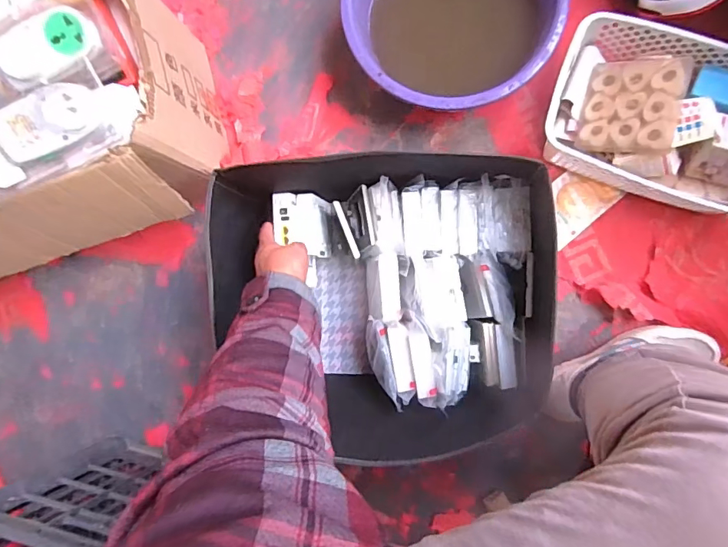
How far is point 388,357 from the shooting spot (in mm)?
629

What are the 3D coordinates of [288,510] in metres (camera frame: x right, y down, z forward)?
(-0.035, 0.110, 0.219)

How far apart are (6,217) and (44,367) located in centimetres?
38.9

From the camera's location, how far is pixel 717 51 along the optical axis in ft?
1.973

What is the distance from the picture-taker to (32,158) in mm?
525

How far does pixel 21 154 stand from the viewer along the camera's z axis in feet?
1.709

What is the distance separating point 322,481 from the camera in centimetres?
25.9

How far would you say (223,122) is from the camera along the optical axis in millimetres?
783

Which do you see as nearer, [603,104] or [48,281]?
[603,104]

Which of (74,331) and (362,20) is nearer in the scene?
(362,20)

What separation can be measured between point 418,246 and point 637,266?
0.330 m

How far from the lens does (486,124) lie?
722mm

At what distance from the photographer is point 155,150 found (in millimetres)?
571

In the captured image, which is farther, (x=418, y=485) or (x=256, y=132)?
(x=256, y=132)

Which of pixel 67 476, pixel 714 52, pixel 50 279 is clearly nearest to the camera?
pixel 714 52

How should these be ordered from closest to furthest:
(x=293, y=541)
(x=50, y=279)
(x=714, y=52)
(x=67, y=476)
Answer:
(x=293, y=541) → (x=714, y=52) → (x=67, y=476) → (x=50, y=279)

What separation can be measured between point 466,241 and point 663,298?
30.9cm

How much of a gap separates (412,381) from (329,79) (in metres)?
0.484

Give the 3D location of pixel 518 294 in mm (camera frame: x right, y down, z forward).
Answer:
(208, 29, 623)

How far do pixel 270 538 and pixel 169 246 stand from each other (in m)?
0.672

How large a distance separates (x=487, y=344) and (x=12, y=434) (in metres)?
0.823

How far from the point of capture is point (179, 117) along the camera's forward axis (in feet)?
2.072

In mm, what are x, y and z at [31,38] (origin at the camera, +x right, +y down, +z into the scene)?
(-339, -240, 514)
